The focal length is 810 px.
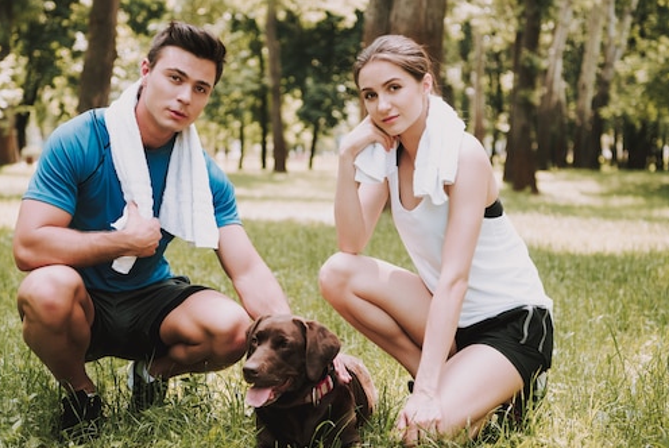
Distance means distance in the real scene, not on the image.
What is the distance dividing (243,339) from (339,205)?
0.83 meters

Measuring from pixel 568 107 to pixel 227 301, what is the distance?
5581 cm

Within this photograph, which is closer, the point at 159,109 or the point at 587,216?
the point at 159,109

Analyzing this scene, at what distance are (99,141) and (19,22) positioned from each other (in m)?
26.0

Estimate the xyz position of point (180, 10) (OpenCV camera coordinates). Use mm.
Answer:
(-3586, -4961, 18651)

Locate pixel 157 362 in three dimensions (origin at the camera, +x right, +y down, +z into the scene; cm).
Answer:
(-90, 70, 405)

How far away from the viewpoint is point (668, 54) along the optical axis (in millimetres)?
24897

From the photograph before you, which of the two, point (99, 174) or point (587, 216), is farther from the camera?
point (587, 216)

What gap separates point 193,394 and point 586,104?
3625 cm

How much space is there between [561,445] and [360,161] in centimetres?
160

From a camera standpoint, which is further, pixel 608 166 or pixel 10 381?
pixel 608 166

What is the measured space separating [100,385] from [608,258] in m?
6.80

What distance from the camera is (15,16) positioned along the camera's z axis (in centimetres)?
2633

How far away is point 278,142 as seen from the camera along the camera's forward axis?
3374 cm

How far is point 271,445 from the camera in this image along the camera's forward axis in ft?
11.0

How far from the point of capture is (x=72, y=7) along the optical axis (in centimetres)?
3394

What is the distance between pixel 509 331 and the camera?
376 cm

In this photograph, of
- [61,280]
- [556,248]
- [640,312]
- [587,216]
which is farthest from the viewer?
[587,216]

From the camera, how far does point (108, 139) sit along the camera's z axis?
388 centimetres

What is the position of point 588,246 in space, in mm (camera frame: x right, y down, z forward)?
(3321, 292, 10678)

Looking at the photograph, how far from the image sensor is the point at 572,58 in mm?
49685

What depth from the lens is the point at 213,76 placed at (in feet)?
13.0

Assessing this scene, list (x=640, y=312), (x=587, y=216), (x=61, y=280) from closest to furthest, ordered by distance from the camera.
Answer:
(x=61, y=280) < (x=640, y=312) < (x=587, y=216)
